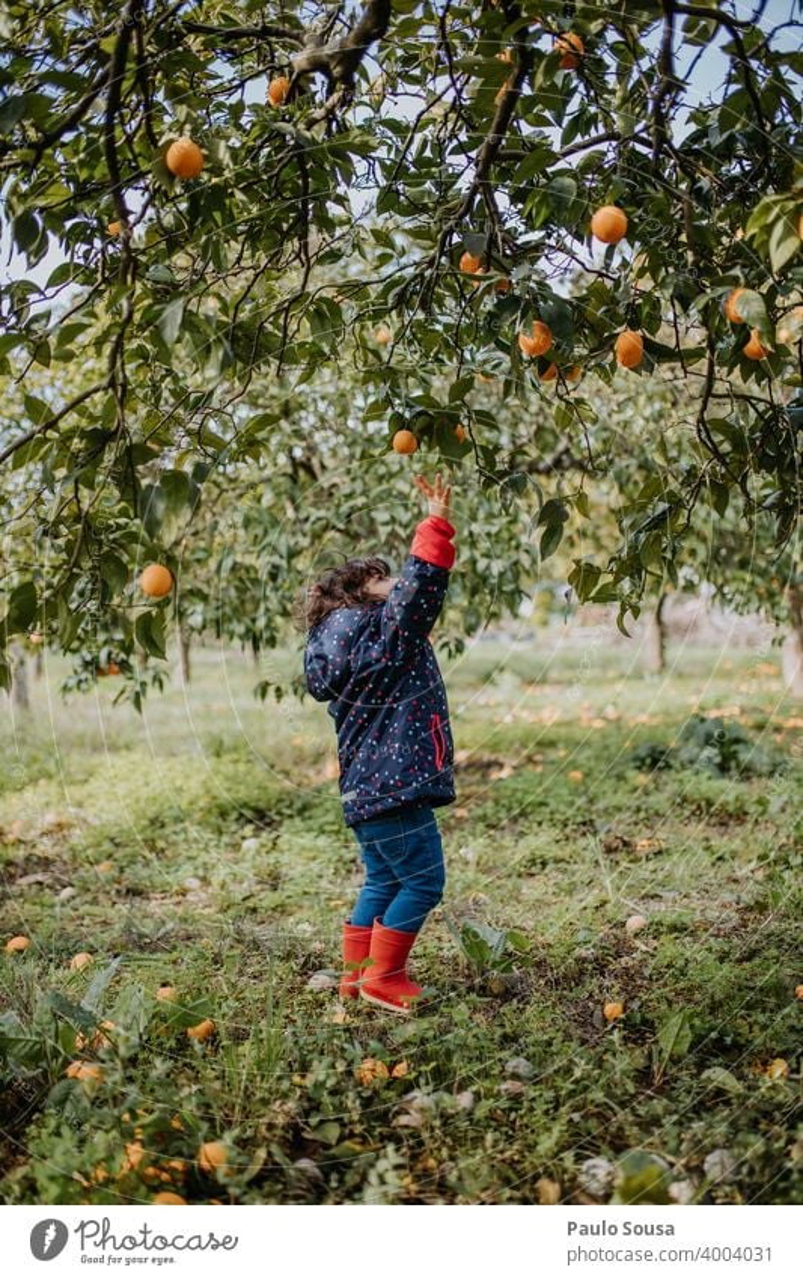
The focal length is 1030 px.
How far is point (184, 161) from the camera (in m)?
1.514
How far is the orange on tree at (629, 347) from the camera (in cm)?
175.7
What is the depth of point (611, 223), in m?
1.641
